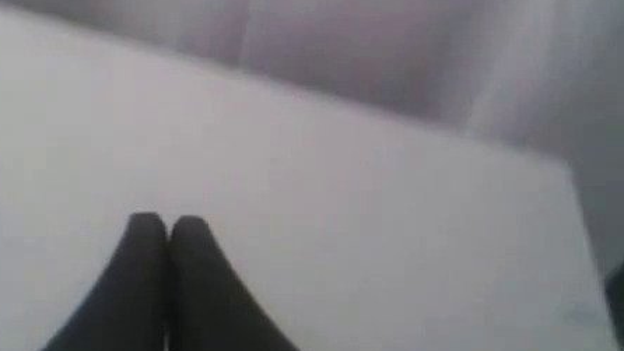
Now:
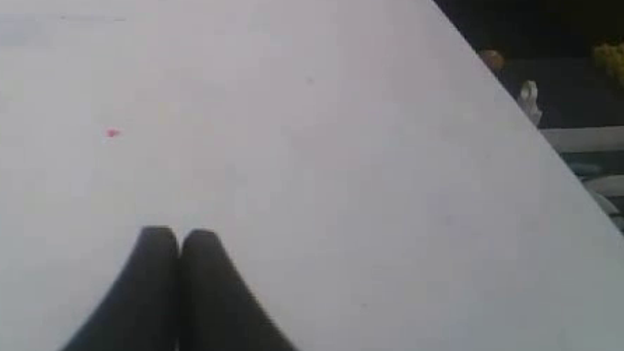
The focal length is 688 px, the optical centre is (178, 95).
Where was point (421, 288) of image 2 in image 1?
out of view
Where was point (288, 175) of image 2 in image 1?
out of view
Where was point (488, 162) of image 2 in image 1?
out of view
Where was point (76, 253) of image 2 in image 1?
out of view
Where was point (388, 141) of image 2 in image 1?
out of view
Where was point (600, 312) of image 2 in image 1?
out of view
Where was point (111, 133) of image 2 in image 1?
out of view
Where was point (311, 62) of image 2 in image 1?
out of view
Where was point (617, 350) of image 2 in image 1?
out of view
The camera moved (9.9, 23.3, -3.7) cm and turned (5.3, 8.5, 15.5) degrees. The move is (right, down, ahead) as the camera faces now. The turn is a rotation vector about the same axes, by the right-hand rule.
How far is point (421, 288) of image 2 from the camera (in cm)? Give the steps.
Match in image 1: out of view, so can't triangulate
Depth ≈ 28.6 cm
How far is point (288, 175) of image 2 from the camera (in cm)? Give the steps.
Match in image 1: out of view, so can't triangulate
Depth ≈ 34.2 cm
